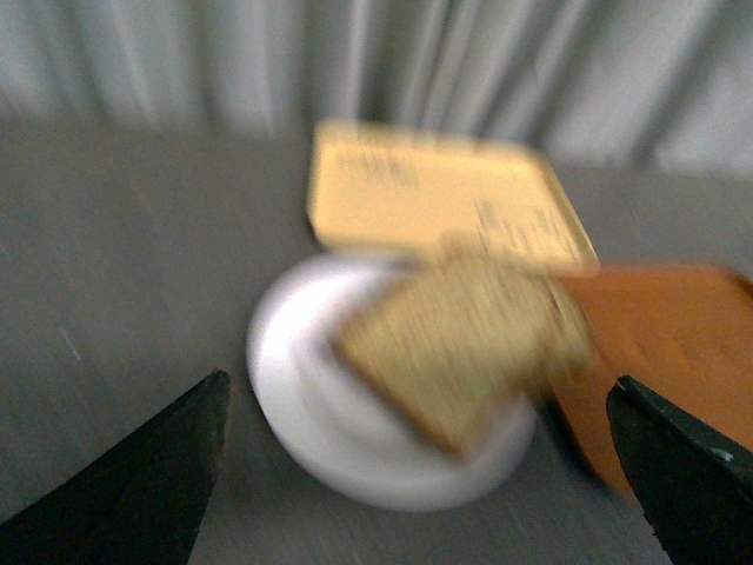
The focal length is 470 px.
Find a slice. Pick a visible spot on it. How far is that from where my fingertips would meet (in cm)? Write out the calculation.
Where the fingertips would meet: pixel (417, 388), depth: about 10.2 cm
Slice: pixel (472, 332), depth: about 32.1 cm
Ahead = object depth - fingertip depth = 32.1 - 10.2 = 21.9 cm
Right of the fingertips: about 5.7 cm
Down from the fingertips: about 0.8 cm
Distance = sqrt(ahead^2 + right^2 + down^2) = sqrt(21.9^2 + 5.7^2 + 0.8^2) = 22.6 cm
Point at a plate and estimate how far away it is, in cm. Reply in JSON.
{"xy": [348, 438], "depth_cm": 31.5}
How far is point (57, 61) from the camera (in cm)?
56.0
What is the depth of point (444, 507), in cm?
29.4
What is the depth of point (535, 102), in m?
0.644
